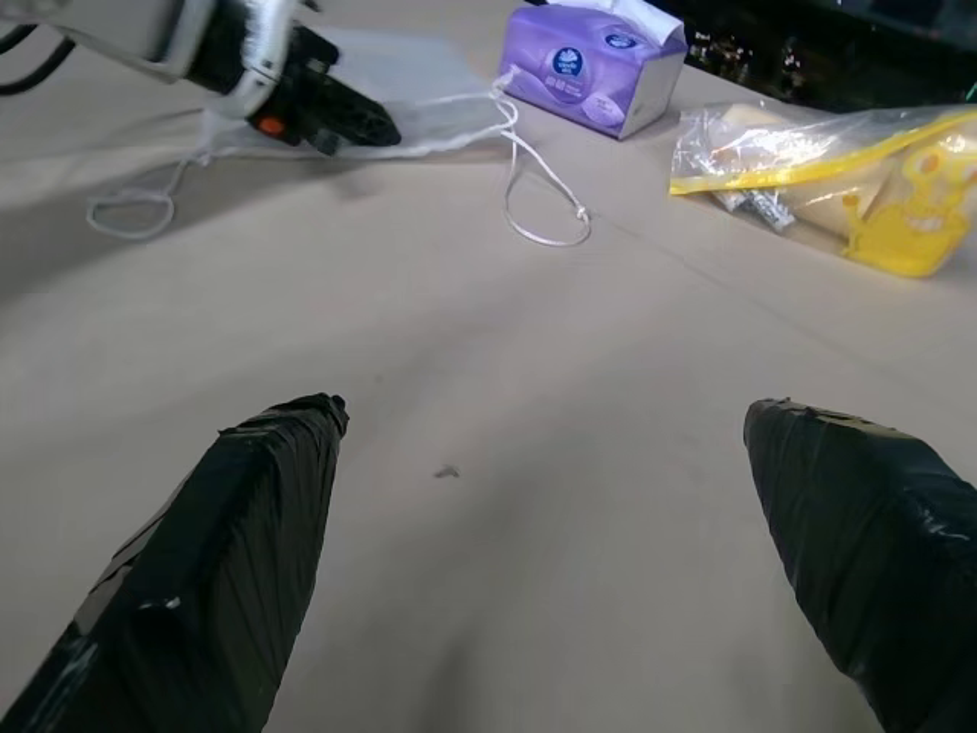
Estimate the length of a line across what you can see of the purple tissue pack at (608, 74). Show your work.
Real size ≈ 14.0 cm
Edges: (506, 37), (669, 96)
Size in pixels = √((669 − 506)² + (96 − 37)²) = 173 px
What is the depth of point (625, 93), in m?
0.44
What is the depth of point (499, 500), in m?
0.21
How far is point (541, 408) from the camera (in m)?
0.24
